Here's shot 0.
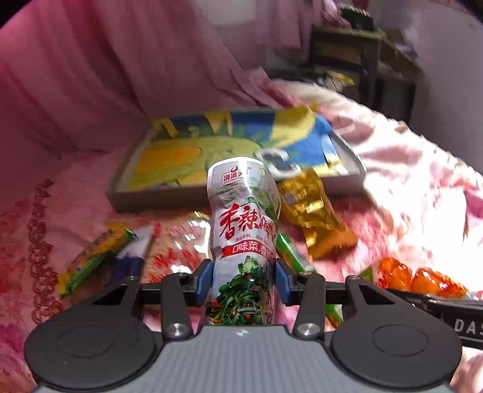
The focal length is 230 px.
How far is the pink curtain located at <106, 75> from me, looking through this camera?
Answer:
The pink curtain located at <106, 75> appears at a camera distance of 412 millimeters.
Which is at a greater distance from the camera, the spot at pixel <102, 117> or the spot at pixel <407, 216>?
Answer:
Depth comparison of the spot at pixel <102, 117> and the spot at pixel <407, 216>: the farther is the spot at pixel <102, 117>.
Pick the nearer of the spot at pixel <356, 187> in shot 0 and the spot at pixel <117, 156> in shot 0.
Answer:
Measured from the camera, the closer of the spot at pixel <356, 187> in shot 0 and the spot at pixel <117, 156> in shot 0 is the spot at pixel <356, 187> in shot 0.
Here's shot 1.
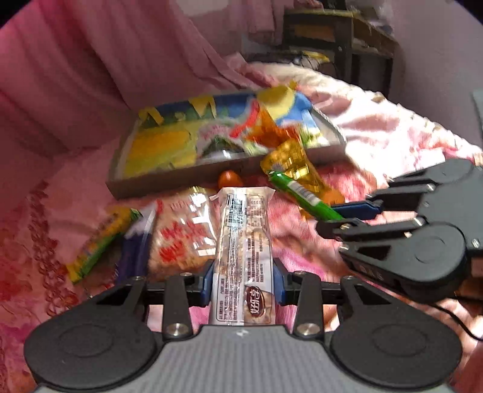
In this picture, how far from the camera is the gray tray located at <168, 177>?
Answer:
Along the camera's viewing axis, the gray tray located at <168, 177> is 279 millimeters out.
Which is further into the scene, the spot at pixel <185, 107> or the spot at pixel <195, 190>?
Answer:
Looking at the spot at pixel <185, 107> and the spot at pixel <195, 190>, the one further back is the spot at pixel <185, 107>.
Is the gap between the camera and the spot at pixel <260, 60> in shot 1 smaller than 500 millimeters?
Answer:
No
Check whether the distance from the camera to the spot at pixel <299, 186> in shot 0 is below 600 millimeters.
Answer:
Yes
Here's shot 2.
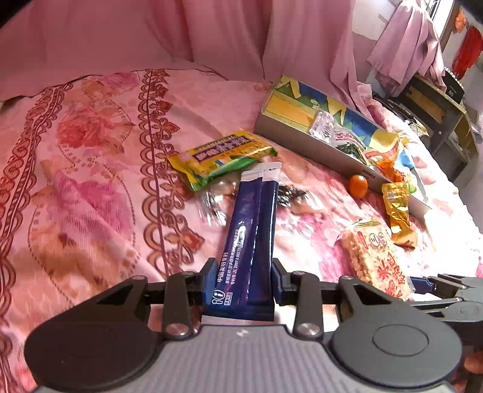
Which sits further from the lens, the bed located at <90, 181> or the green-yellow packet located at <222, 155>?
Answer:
In this photo, of the green-yellow packet located at <222, 155> and the bed located at <90, 181>, the more distant one is the green-yellow packet.
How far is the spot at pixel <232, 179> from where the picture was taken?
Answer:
The depth at the spot at pixel <232, 179> is 232 millimeters.
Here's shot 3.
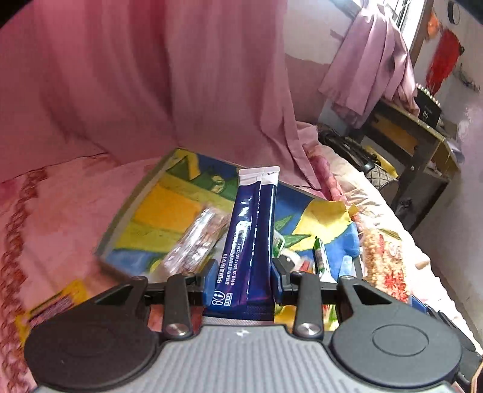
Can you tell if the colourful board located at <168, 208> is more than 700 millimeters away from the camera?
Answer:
No
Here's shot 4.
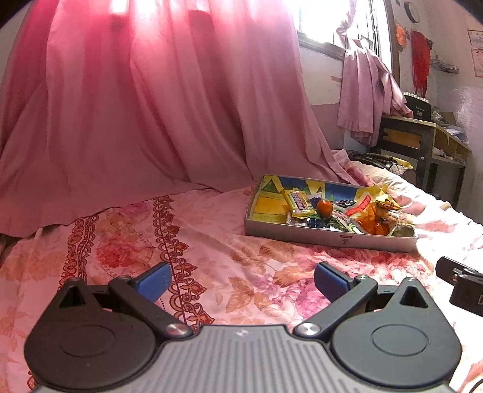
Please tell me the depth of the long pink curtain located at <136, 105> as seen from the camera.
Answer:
The estimated depth of the long pink curtain located at <136, 105> from the camera is 525 millimeters.
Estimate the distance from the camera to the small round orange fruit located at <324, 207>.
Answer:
The camera is separated from the small round orange fruit located at <324, 207> by 432 millimeters.
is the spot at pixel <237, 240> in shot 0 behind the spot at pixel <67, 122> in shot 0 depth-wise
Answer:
No
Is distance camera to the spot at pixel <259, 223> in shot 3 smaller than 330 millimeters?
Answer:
Yes
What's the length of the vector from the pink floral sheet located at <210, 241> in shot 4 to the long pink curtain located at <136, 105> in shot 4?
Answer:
The direct distance between the pink floral sheet located at <210, 241> in shot 4 and the long pink curtain located at <136, 105> in shot 4 works out to 449 millimeters.
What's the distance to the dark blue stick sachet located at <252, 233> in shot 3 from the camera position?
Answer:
The dark blue stick sachet located at <252, 233> in shot 3 sits 162 millimeters from the camera.
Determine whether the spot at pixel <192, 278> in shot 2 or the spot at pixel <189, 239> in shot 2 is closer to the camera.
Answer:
Checking the spot at pixel <192, 278> in shot 2 against the spot at pixel <189, 239> in shot 2, the one with less depth is the spot at pixel <192, 278> in shot 2.
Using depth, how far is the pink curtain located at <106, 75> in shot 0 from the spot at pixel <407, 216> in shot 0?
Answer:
Between the pink curtain located at <106, 75> in shot 0 and the spot at pixel <407, 216> in shot 0, the distance is 700 millimeters.
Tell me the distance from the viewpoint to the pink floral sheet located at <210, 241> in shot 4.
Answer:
The estimated depth of the pink floral sheet located at <210, 241> in shot 4 from the camera is 374 millimeters.
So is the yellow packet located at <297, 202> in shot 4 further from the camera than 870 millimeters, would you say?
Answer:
No
